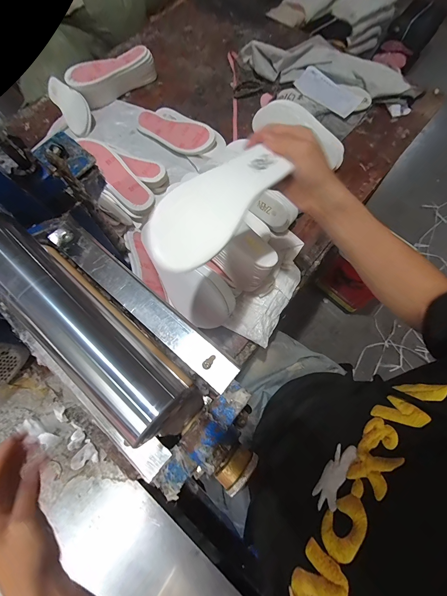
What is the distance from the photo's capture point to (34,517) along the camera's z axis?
302mm

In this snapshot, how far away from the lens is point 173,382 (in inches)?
8.07

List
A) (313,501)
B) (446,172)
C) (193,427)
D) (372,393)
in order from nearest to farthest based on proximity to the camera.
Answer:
1. (193,427)
2. (313,501)
3. (372,393)
4. (446,172)

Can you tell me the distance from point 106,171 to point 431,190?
206.9 cm

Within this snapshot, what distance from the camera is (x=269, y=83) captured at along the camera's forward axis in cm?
76.7

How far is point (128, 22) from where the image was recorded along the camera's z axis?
4.929 feet

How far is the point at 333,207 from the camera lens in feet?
1.15

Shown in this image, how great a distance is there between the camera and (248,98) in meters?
0.75

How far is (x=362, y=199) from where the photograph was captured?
25.28 inches

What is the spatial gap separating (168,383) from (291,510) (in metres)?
0.21

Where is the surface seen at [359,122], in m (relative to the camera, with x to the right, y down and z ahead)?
(0.364, -0.469, 0.720)

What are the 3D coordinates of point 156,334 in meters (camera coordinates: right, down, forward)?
(-0.068, 0.037, 0.272)

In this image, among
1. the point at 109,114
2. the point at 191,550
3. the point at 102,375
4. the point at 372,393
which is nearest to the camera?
the point at 102,375

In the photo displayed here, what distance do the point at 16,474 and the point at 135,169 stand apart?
568mm

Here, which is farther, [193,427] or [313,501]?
[313,501]

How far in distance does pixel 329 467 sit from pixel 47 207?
42.8 centimetres

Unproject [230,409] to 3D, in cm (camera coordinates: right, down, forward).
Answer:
(0.6, 10.4, 25.0)

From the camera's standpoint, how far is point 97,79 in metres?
0.70

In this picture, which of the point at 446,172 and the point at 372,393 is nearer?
the point at 372,393

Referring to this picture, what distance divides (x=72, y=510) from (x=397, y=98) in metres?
1.16

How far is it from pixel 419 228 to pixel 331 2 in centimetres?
164.5

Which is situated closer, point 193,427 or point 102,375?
point 102,375

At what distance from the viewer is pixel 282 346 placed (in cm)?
61.1
